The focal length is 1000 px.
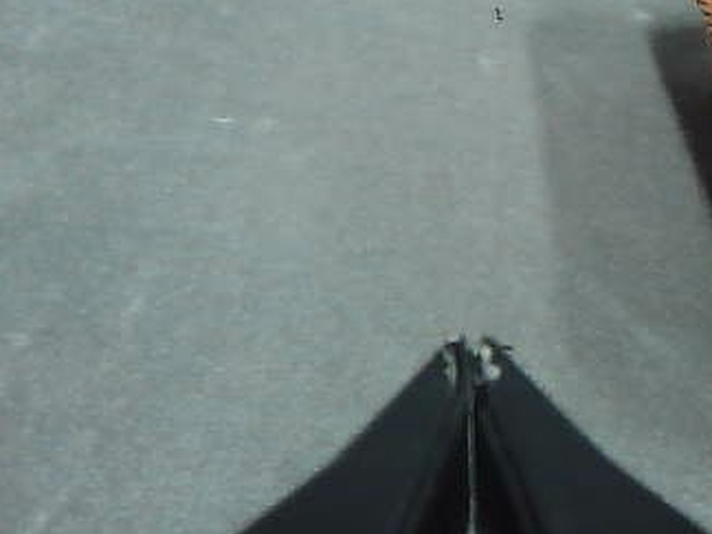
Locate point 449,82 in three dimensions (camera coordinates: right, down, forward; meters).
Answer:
(0.040, -0.080, 0.425)

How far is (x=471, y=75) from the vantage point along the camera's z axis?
43.1 centimetres

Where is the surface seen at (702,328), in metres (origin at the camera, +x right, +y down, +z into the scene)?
(0.108, 0.020, 0.306)

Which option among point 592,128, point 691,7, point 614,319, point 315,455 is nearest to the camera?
point 315,455

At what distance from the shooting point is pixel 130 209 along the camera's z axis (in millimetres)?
348

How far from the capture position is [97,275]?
0.32 m

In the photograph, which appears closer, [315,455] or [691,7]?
[315,455]

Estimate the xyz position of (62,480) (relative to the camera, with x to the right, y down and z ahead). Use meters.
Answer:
(-0.071, 0.051, 0.262)

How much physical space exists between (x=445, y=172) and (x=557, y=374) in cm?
10.8

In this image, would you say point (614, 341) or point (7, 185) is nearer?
point (614, 341)

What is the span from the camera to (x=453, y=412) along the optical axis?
110 millimetres

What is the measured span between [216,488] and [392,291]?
0.287 feet

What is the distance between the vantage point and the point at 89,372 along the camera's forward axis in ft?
0.95

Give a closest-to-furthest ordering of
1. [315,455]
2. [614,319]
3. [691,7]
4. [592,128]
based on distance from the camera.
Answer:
[315,455]
[614,319]
[592,128]
[691,7]

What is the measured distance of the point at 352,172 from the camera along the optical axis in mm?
370

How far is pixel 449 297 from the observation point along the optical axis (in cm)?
31.6

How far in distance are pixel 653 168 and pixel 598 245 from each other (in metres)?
0.06

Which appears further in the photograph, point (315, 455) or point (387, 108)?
point (387, 108)

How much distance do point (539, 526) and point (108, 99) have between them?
1.148 ft

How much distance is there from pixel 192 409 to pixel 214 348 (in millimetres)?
23

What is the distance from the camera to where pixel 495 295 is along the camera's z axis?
31.8cm

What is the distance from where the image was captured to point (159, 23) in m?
0.46

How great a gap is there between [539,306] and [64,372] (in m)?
0.14
